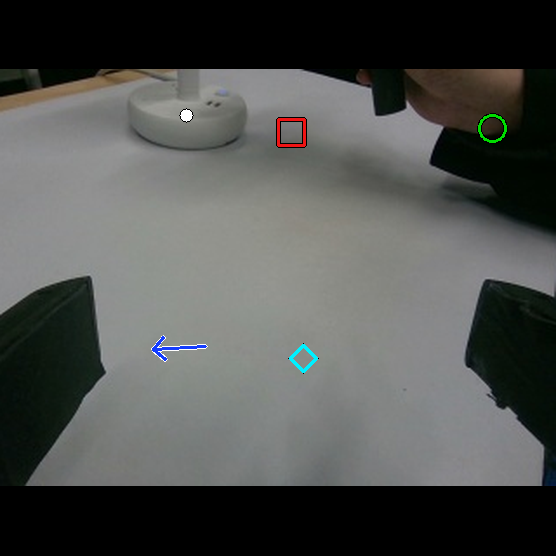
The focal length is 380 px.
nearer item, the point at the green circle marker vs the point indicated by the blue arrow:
The point indicated by the blue arrow
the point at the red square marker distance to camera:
415mm
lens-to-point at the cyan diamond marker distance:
195mm
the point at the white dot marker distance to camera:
338mm
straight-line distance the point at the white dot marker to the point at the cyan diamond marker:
256mm
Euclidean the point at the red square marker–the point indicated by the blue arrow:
311mm
